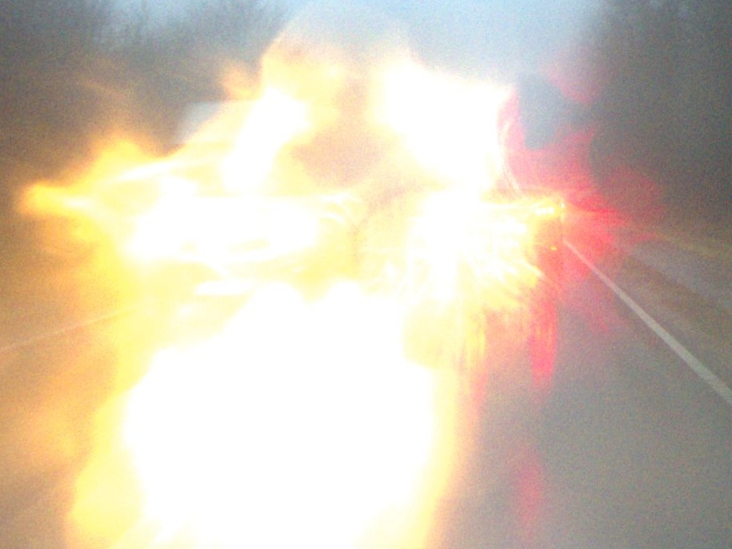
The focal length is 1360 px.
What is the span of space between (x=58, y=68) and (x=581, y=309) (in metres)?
21.4

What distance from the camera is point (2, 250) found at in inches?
1258

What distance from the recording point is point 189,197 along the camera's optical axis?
17551mm

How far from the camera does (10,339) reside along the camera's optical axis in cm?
1548

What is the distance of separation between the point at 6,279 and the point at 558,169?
1551 centimetres

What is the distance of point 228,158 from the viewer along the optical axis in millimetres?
18716

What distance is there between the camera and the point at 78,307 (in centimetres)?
1918

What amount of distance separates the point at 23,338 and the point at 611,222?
9277 mm

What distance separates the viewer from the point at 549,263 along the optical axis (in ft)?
69.4

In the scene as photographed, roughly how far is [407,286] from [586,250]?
9.30 feet

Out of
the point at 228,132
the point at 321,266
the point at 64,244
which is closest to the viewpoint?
the point at 321,266

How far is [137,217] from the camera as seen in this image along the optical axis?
3652cm

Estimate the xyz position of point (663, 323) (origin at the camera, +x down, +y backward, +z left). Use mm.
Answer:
(542, -15367, -3385)

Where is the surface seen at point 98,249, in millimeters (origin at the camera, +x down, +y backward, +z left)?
(-600, -33207, 6242)

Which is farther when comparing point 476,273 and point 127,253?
point 127,253

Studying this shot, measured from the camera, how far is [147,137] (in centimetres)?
3618

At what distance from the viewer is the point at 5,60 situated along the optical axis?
975 inches

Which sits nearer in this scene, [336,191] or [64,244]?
[336,191]

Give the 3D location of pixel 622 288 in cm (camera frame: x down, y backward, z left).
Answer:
(23, -2074, -394)

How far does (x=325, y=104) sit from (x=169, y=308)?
3534 millimetres

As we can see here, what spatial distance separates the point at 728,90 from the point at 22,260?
37322 mm

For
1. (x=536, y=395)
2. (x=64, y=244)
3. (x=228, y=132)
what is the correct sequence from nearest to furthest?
(x=228, y=132) < (x=536, y=395) < (x=64, y=244)

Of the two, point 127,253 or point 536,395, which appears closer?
point 536,395
